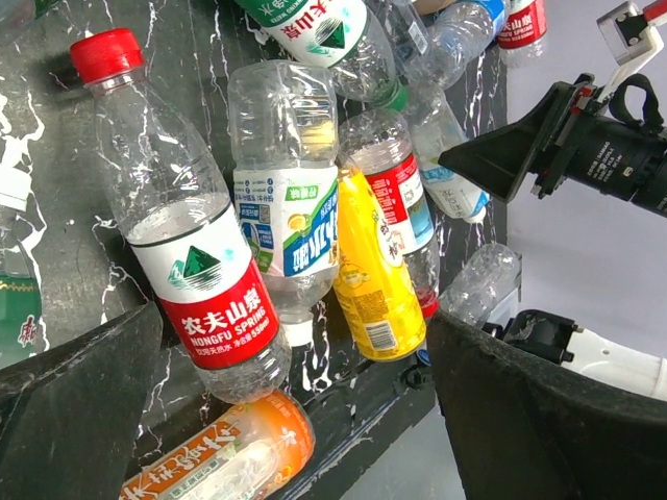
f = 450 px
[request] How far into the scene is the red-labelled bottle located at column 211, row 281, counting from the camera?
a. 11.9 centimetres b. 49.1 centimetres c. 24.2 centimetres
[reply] c
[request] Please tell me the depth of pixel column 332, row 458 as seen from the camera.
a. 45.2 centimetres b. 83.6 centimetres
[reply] a
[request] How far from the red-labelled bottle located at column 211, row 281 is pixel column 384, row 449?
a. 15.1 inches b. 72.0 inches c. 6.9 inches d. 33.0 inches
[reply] a
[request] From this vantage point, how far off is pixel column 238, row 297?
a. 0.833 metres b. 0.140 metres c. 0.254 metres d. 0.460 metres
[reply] c
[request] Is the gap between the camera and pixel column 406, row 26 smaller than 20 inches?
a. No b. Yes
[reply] b
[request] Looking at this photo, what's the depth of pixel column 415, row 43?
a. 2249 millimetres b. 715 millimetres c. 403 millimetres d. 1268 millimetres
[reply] c
